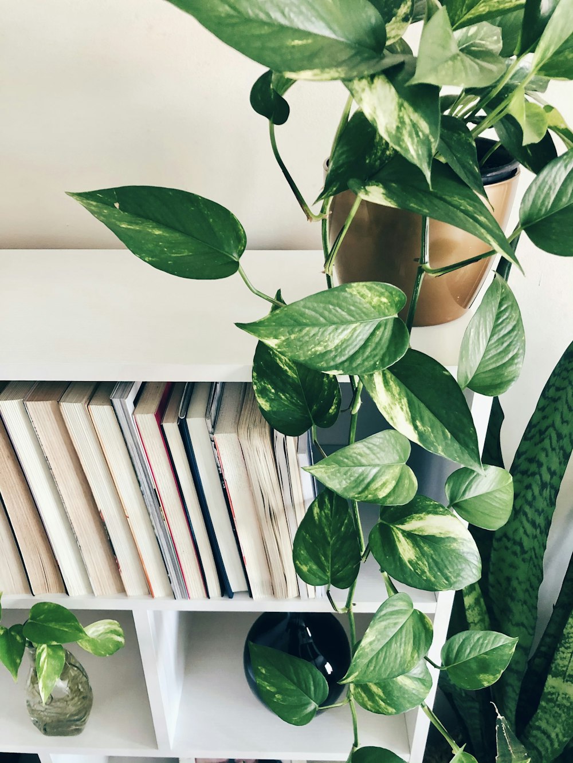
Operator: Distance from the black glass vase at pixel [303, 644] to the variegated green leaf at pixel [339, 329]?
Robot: 0.520 m
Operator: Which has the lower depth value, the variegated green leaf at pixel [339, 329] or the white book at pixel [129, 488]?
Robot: the variegated green leaf
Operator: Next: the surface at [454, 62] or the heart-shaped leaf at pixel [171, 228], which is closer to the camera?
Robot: the surface at [454, 62]
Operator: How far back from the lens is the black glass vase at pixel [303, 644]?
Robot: 0.946 m
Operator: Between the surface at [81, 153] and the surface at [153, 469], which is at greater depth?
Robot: the surface at [81, 153]
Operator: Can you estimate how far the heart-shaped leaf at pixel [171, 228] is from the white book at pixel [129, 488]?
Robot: 0.303 m
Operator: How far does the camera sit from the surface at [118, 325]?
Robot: 0.784 m
